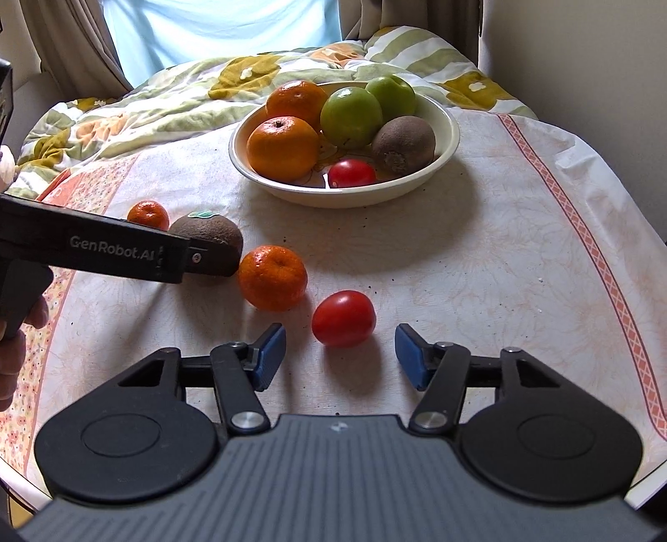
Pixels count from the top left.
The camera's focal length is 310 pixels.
Q: Quick check: the red tomato at (344, 320) wider than 6cm? Yes or no?
A: no
Q: Is the smaller orange at (272, 273) more than 9cm in width? Yes or no?
A: no
Q: Figure out whether the smaller orange at (272, 273) or the large orange at (283, 147) is nearer the camera.
A: smaller orange
